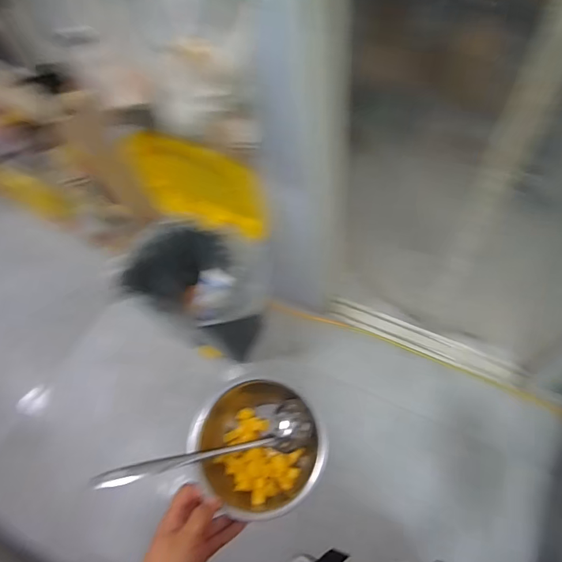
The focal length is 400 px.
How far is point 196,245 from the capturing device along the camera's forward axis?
1361mm

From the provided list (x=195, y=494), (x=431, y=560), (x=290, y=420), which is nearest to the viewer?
(x=195, y=494)

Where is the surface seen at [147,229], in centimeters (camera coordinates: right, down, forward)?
(-40.0, -15.5, 128.8)

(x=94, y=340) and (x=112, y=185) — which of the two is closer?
(x=112, y=185)

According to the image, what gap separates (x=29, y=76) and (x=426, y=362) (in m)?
1.339

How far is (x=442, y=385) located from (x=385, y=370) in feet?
0.625

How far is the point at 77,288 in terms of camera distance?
7.490 ft

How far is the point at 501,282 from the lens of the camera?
105.7 cm

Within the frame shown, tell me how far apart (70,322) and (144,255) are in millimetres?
1178

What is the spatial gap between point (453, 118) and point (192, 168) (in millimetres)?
766

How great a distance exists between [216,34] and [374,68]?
0.766 meters

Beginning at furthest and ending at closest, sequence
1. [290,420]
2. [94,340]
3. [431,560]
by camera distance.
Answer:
[94,340], [431,560], [290,420]

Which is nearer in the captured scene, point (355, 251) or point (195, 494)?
point (195, 494)

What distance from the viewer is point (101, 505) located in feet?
4.350

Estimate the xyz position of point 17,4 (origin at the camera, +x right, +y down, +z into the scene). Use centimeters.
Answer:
(-49.6, -52.4, 85.1)

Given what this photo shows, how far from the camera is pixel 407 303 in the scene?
1.317 meters

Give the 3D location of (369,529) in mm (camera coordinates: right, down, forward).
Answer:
(262, 736, 1135)

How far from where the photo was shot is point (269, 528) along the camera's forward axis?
1.197 meters

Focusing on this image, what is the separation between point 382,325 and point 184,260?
2.410 ft

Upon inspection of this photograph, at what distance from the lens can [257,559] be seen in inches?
45.64

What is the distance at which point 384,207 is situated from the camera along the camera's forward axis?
1248 mm

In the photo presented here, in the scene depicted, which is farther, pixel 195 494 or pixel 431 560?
pixel 431 560

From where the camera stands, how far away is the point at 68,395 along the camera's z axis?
4.673ft
